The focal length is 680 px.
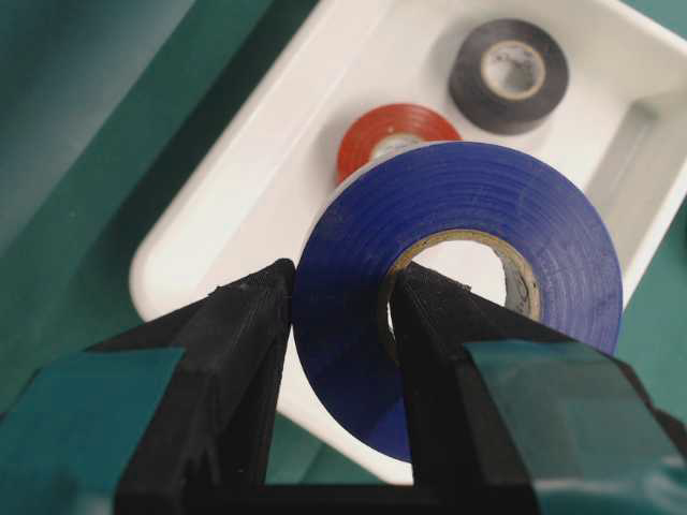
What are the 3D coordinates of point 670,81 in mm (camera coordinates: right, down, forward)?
(196, -100, 395)

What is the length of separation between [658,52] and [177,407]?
0.39 meters

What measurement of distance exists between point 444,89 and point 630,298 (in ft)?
0.54

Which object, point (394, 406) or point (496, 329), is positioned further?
point (394, 406)

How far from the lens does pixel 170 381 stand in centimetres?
8.7

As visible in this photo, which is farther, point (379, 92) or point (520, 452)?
point (379, 92)

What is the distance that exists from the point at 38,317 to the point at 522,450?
0.35 m

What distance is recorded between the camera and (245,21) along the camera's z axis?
41.5 cm

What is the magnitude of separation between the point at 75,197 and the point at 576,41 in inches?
12.18

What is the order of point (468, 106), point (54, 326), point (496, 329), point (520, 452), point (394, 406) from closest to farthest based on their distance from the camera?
point (520, 452) < point (496, 329) < point (394, 406) < point (54, 326) < point (468, 106)

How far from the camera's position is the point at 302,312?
14.7 centimetres

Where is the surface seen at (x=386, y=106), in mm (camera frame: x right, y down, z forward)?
(31, -83, 389)

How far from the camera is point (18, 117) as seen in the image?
39.2 centimetres

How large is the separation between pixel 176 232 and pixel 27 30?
0.563ft

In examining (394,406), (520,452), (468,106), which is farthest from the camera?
(468,106)

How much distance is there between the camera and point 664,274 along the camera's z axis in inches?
15.66

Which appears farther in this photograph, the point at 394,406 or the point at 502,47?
the point at 502,47

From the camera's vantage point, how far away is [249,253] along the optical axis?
38.5cm

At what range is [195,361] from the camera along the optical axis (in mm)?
93

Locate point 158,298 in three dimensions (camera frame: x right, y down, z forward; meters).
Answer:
(-0.086, 0.023, 0.335)

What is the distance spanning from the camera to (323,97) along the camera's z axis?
1.335 ft

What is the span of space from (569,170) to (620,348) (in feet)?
0.36

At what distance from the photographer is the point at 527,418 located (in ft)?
0.25
